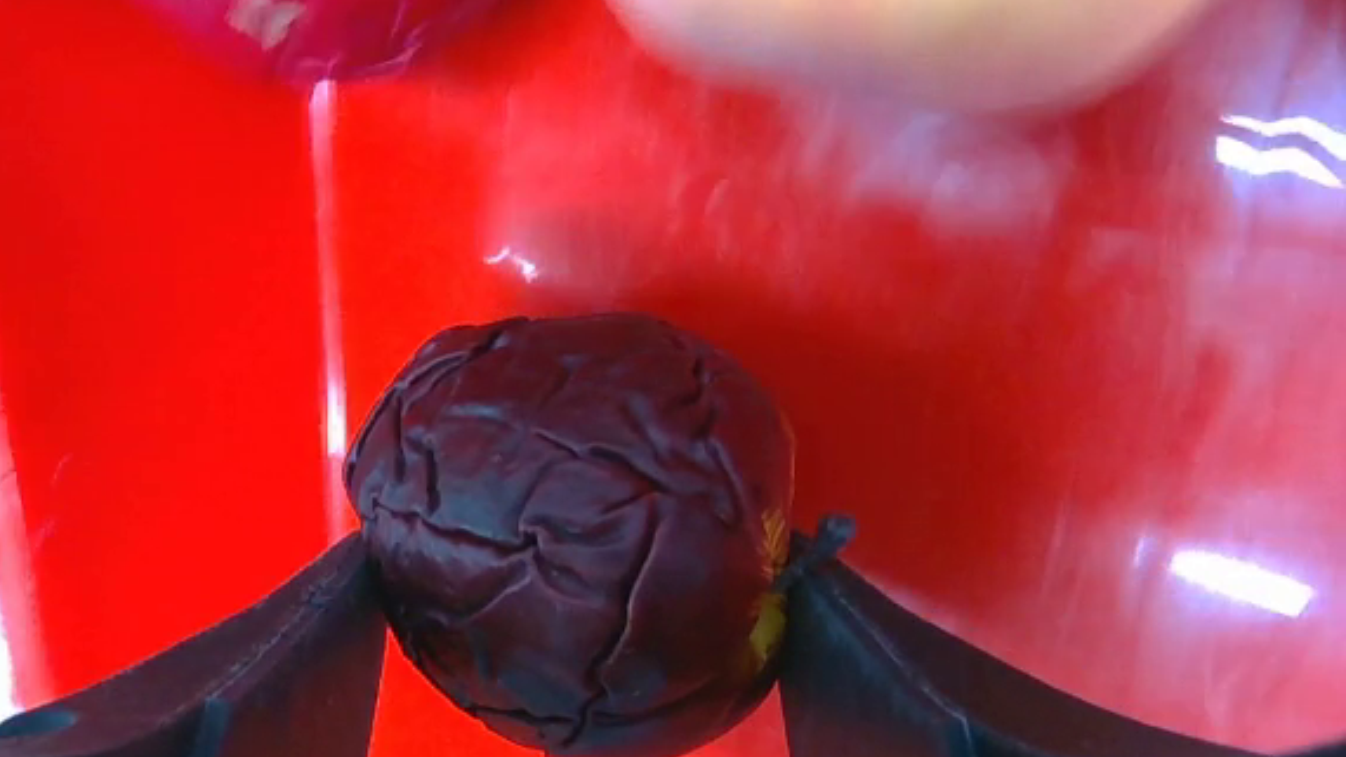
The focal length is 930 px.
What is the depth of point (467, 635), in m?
0.11
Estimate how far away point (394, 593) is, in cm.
12.2
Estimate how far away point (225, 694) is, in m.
0.09
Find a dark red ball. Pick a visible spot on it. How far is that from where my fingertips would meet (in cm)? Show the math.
Where the fingertips would meet: at (583, 554), depth ≈ 14.9 cm
Dark red ball: at (569, 484), depth ≈ 10.9 cm
Ahead = object depth − fingertip depth = 10.9 − 14.9 = -4.0 cm
Right of the fingertips ≈ -0.1 cm
Down from the fingertips ≈ -1.3 cm
Distance = √(ahead² + right² + down²) = √((-4.0)² + (-0.1)² + (-1.3)²) = 4.2 cm
